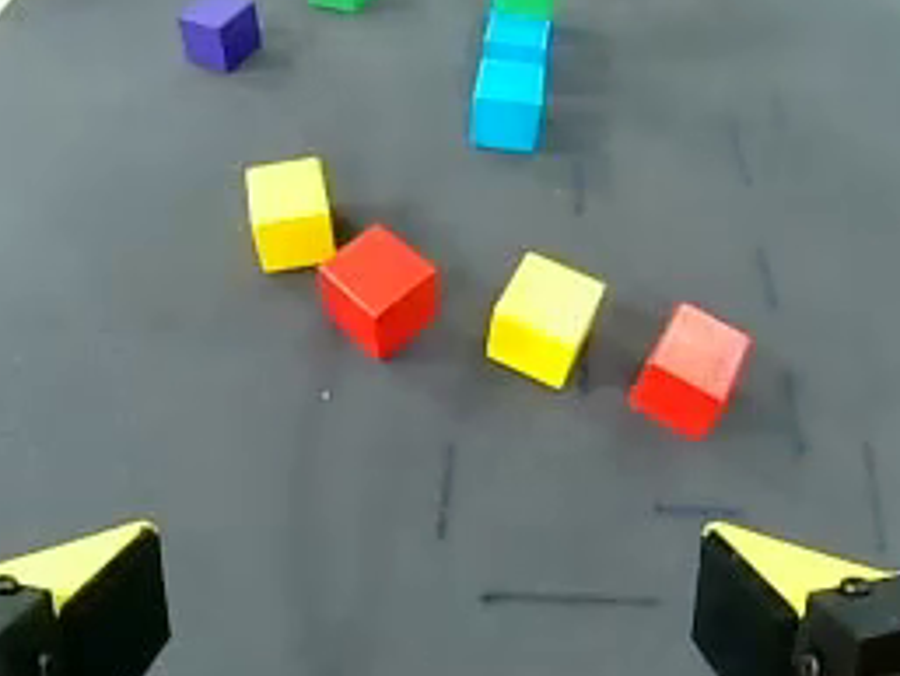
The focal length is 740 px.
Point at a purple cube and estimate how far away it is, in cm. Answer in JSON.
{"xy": [218, 29], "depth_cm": 34.4}
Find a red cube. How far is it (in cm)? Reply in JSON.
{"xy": [688, 380], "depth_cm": 23.3}
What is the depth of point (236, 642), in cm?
20.2
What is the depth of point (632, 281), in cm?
29.4
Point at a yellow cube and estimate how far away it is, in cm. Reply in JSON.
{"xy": [548, 309], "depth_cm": 24.7}
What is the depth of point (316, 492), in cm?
23.6
